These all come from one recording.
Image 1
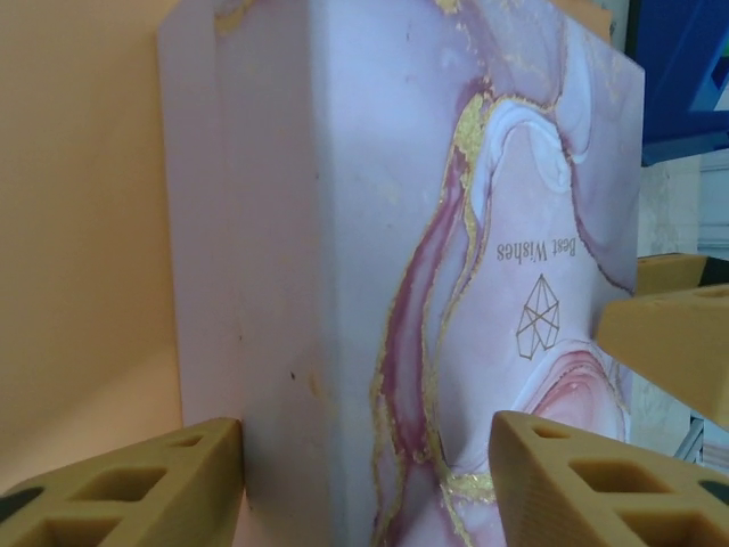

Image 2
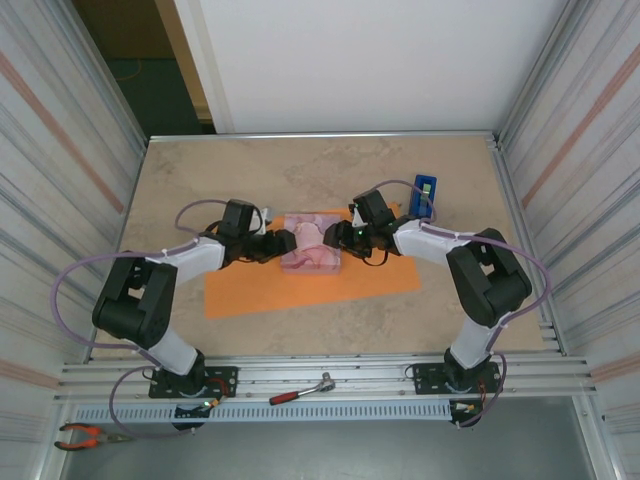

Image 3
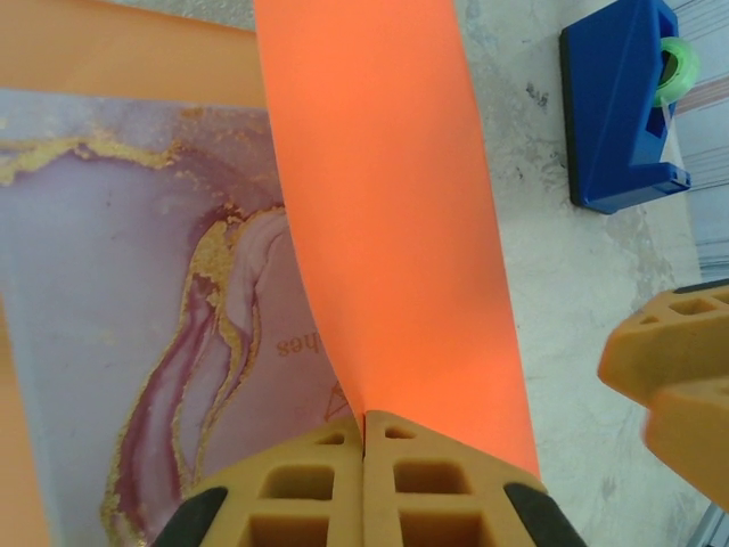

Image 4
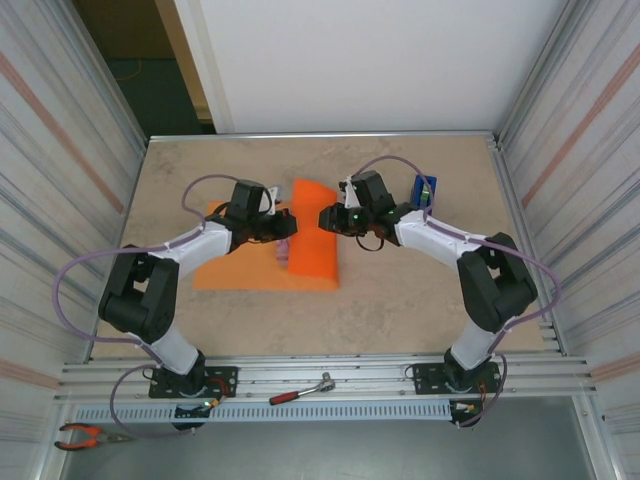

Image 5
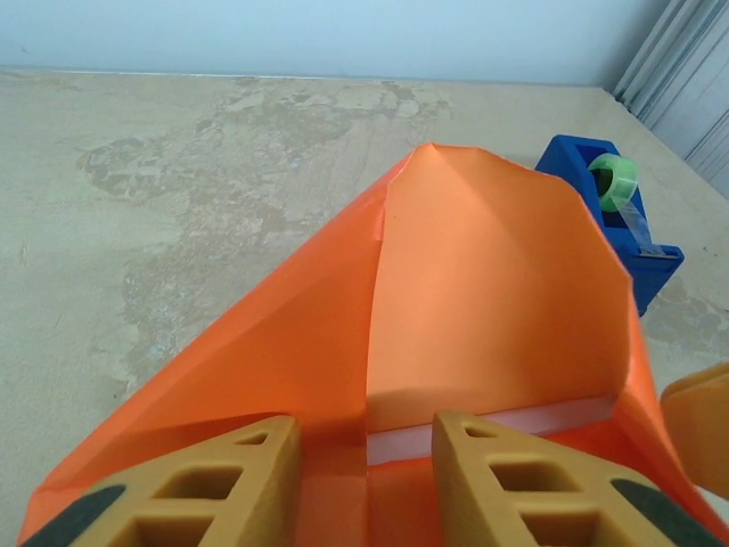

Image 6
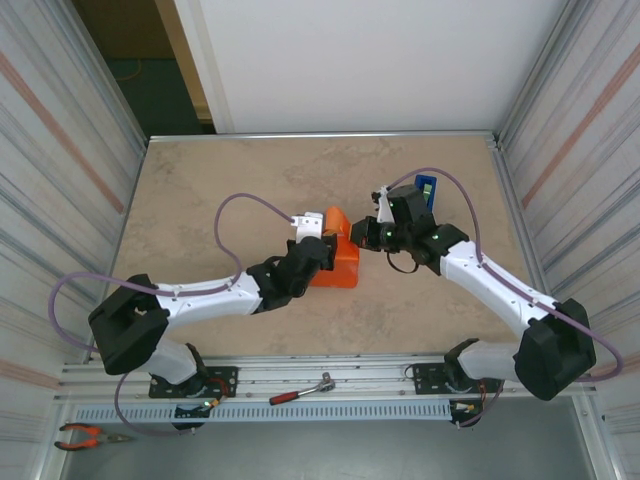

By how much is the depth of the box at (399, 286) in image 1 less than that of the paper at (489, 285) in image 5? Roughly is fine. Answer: 2 centimeters.
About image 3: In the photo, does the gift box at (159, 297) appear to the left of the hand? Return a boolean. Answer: True
